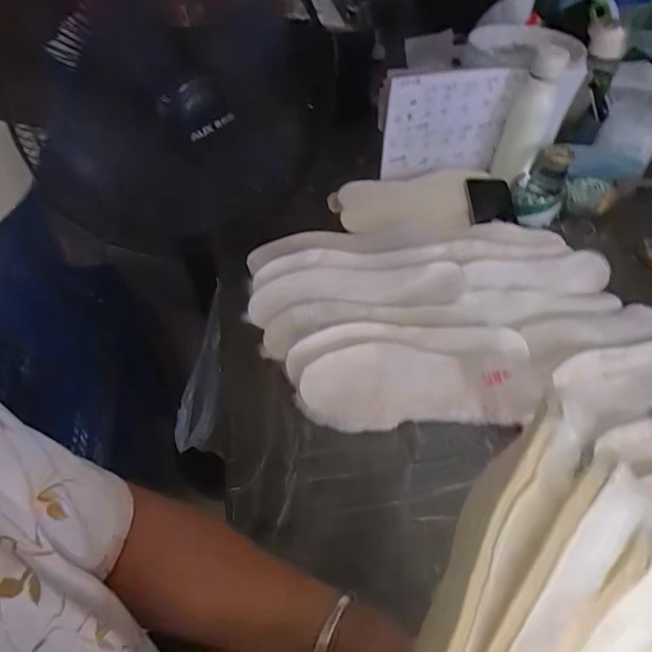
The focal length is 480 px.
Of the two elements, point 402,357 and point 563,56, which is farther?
point 563,56

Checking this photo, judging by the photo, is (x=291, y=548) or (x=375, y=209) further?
(x=375, y=209)

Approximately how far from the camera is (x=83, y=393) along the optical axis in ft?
2.609

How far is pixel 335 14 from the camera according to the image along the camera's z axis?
3.899 feet

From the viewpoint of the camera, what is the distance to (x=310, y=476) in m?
0.501

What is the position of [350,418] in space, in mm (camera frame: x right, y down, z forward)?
(27, 104, 537)

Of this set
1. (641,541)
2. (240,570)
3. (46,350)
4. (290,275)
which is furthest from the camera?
(46,350)

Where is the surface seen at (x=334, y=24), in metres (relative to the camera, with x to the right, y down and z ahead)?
(0.021, -0.750, 1.190)

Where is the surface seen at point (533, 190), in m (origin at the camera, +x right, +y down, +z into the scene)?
(0.351, -0.229, 0.806)

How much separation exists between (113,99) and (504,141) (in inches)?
26.81

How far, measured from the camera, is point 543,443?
20.1 cm

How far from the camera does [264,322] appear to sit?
24.45 inches

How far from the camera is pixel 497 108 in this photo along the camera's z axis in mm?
776

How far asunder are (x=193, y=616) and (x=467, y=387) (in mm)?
368

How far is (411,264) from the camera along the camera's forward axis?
0.674 meters

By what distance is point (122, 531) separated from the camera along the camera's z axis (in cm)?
34.7

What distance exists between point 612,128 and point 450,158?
26.1 centimetres

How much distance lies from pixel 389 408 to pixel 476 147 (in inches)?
21.32

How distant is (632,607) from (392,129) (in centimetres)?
75.6

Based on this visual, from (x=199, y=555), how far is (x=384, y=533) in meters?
0.187

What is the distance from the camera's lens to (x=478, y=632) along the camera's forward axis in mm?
199

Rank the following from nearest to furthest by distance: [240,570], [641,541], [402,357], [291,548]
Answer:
[641,541] < [240,570] < [291,548] < [402,357]

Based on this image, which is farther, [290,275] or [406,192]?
[406,192]
